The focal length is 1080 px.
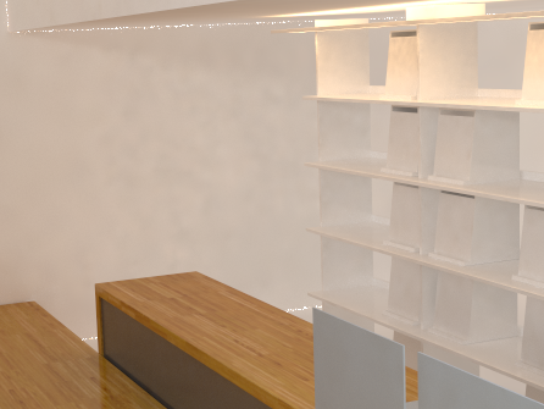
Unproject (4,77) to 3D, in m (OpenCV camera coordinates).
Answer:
(-1.50, -0.71, 5.97)

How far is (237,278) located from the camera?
267 inches

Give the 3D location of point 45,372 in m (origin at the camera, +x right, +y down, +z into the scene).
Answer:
(-1.01, 0.76, 4.78)

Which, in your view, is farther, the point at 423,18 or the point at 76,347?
the point at 76,347

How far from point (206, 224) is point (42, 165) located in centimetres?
111

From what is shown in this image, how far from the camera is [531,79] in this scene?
159 inches

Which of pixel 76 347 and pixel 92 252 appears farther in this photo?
pixel 92 252

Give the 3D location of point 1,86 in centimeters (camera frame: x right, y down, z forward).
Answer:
(-152, -67, 597)

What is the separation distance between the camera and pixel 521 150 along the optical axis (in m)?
7.64

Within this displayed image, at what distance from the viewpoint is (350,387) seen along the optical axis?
2.95m

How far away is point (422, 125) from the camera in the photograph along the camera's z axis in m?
4.64

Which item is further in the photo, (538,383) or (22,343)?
(22,343)

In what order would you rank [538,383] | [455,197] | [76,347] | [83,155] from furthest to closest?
[83,155]
[76,347]
[455,197]
[538,383]

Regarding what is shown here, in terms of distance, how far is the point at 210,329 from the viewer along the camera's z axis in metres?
4.18

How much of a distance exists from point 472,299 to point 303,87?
8.69 feet

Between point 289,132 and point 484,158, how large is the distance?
251cm

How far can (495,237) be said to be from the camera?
14.8ft

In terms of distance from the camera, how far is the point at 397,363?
2726mm

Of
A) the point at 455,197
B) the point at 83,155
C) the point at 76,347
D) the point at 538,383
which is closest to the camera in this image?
the point at 538,383

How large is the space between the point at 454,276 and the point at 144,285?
1399mm

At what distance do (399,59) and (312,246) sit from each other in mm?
2381

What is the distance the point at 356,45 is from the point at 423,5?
2.60 ft

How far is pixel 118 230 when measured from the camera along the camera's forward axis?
639cm
